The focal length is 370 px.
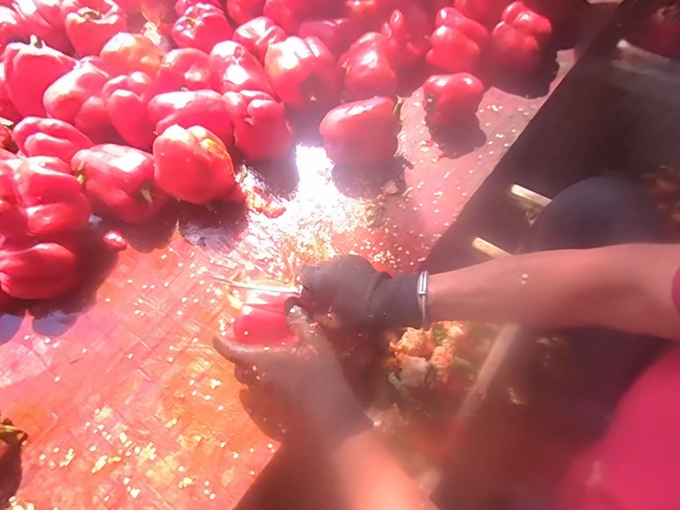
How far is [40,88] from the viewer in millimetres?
556

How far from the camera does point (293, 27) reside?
60.9cm

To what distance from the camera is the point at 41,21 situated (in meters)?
0.66

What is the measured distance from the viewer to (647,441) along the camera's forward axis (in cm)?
25.1

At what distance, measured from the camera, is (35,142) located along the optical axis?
485mm

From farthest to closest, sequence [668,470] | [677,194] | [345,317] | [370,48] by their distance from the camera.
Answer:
[677,194]
[370,48]
[345,317]
[668,470]

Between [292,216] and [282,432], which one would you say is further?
[292,216]

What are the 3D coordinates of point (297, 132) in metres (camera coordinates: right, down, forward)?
(-0.071, -0.204, 0.617)

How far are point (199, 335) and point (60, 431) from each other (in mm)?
184

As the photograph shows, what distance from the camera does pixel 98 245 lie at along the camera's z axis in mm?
524

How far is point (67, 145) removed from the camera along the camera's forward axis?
506 mm

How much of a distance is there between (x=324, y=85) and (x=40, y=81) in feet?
1.39

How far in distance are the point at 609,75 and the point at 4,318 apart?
1.06 metres

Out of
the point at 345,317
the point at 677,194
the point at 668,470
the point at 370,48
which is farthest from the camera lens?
the point at 677,194

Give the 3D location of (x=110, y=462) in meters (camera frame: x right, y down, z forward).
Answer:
(-0.256, 0.231, 0.413)

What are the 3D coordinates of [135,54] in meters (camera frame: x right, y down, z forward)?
(-0.309, -0.303, 0.561)

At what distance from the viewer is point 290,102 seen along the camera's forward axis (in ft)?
1.86

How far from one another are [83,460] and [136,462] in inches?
2.42

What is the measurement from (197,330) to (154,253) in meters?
0.13

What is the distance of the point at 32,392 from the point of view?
1.479ft

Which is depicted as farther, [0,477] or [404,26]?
[404,26]

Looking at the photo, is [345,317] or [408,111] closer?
[345,317]

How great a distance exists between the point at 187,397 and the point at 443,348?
0.32 metres
